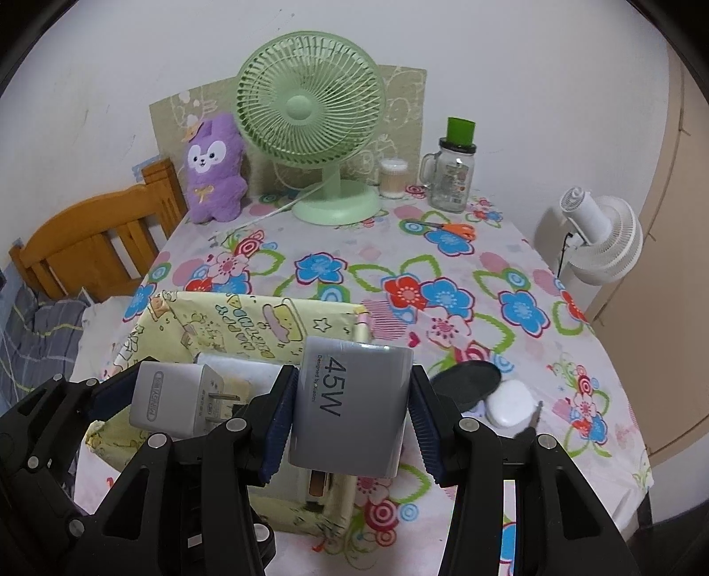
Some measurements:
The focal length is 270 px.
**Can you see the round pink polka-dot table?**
no

**Does this frame include the green fan?**
yes

**black disc visible?**
yes

